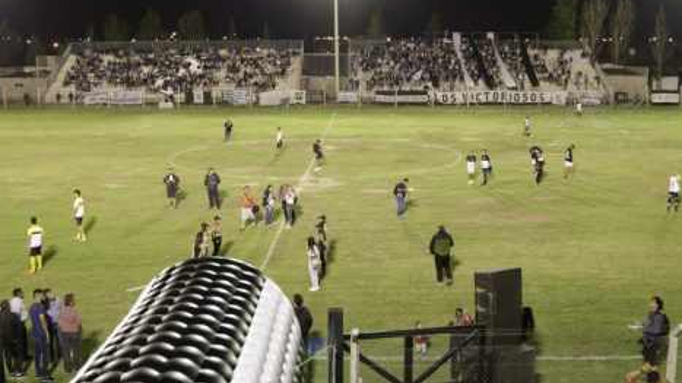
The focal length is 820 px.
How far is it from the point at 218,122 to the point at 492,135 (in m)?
20.9

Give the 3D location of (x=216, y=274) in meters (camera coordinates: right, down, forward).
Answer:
(-1.68, 1.11, 11.10)

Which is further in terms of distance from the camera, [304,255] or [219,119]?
[219,119]

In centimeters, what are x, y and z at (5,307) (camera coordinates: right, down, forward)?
(-551, 190, 1347)

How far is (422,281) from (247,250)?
5362mm

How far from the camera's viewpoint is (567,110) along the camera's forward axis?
7107 cm

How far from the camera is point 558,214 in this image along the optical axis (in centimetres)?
2694

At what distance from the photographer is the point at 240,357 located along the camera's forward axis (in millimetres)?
8996

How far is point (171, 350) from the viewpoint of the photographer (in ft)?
27.5

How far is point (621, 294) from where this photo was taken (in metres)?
18.3

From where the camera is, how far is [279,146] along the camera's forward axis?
140ft

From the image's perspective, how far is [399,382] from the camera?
36.2 feet

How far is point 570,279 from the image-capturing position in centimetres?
1944

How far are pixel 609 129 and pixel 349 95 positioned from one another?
3073 cm

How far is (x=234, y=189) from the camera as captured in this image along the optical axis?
104ft

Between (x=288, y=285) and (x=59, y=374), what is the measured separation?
253 inches

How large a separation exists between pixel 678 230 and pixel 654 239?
1582 mm

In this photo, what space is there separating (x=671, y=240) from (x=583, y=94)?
57970 millimetres

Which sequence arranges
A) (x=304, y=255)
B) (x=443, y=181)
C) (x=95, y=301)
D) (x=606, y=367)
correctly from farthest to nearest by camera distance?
(x=443, y=181) → (x=304, y=255) → (x=95, y=301) → (x=606, y=367)

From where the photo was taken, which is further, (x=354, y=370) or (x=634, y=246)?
(x=634, y=246)

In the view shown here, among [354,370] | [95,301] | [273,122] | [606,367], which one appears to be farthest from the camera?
[273,122]

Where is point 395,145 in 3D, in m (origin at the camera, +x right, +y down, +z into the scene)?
(2.95, -2.52, 44.81)

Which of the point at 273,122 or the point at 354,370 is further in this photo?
the point at 273,122
